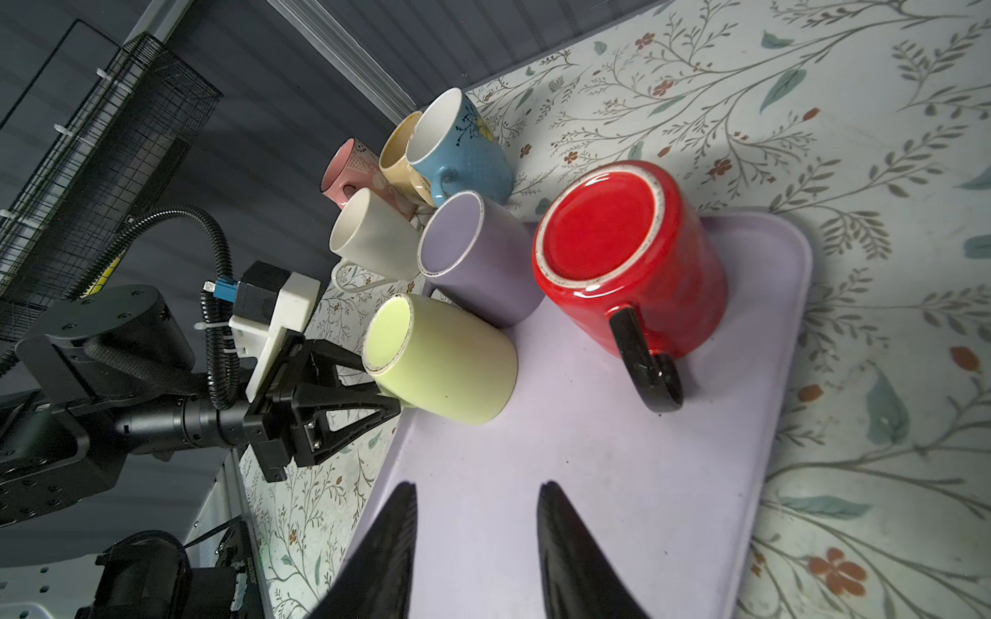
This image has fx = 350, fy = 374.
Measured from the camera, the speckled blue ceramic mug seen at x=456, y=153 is 0.327 meters away.
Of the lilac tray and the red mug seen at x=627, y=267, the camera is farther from the lilac tray.
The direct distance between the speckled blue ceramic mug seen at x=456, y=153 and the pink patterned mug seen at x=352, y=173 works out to 0.203 meters.
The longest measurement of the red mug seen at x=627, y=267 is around 0.113 meters.
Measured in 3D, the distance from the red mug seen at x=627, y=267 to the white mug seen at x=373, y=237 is 0.305 meters.
